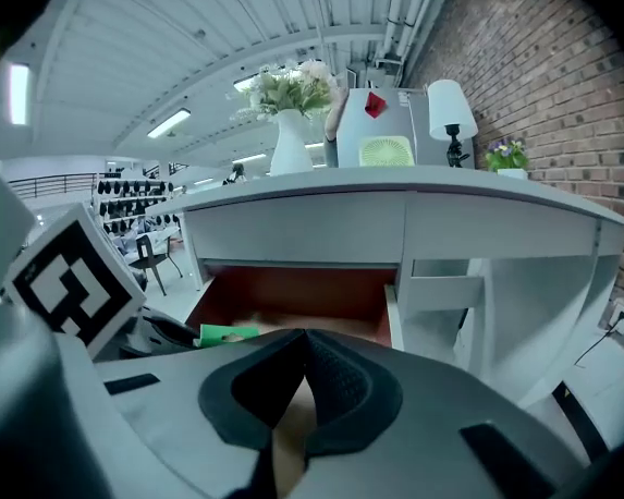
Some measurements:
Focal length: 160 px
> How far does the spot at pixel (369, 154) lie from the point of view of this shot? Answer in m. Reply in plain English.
Seen from the camera, the spot at pixel (369, 154) lies at a depth of 0.365 m.
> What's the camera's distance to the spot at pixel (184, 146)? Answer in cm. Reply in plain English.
The distance from the camera to the spot at pixel (184, 146) is 362.2 cm.
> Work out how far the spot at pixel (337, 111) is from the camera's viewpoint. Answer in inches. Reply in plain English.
From where the picture was taken, the spot at pixel (337, 111) is about 35.3 in away.
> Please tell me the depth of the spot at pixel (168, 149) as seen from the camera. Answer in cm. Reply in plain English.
Measured from the camera, the spot at pixel (168, 149) is 347.2 cm away.
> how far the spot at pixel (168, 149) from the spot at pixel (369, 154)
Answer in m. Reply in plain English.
A string stretched from the spot at pixel (168, 149) to the spot at pixel (369, 154) would measure 6.064 m.
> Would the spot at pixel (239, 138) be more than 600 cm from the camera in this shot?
No
